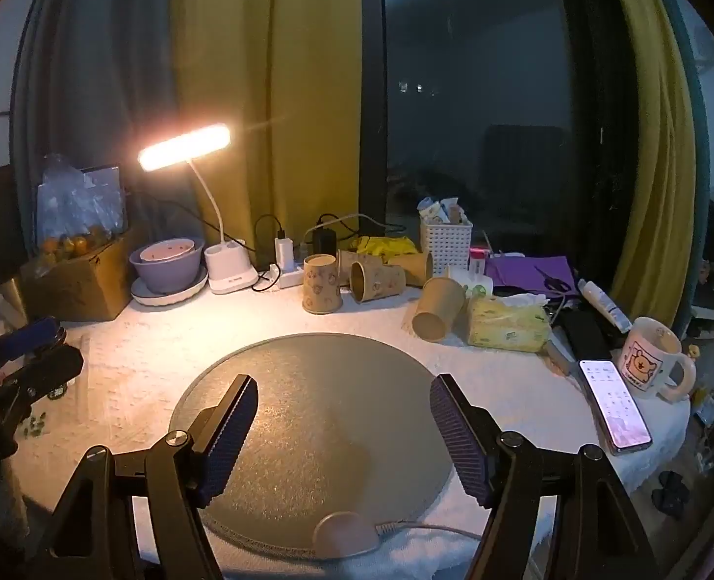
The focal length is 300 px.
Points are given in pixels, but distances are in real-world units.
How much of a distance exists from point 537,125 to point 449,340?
32.44 inches

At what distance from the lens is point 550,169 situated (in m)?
0.835

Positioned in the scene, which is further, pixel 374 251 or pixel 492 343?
pixel 374 251

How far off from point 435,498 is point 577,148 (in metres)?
1.187

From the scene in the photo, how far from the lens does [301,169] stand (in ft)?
1.841

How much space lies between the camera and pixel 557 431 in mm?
257

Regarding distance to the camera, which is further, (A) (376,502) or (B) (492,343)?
(B) (492,343)

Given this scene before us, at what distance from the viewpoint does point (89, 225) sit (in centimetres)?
42.2

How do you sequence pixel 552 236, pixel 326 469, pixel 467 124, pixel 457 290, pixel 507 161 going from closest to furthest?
pixel 326 469 < pixel 457 290 < pixel 467 124 < pixel 507 161 < pixel 552 236

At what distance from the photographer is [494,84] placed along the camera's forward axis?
0.645 metres

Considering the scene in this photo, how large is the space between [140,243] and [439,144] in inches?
29.64

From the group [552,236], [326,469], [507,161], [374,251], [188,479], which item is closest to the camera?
[188,479]

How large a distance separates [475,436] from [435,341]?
35.8 cm

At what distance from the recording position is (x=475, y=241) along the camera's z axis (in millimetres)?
612

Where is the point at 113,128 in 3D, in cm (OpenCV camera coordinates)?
(-54.3, -37.4, 43.9)

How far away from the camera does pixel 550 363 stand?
35.6cm

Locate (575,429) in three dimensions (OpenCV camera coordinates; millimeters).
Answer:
(254, 157, 252)

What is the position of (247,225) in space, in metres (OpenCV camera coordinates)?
(-0.225, -0.135, 0.589)

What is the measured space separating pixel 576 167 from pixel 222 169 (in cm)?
114.7

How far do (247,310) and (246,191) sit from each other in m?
0.239

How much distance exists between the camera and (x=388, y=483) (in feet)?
0.746

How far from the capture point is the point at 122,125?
44.9 cm

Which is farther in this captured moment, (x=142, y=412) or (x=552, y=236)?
(x=552, y=236)
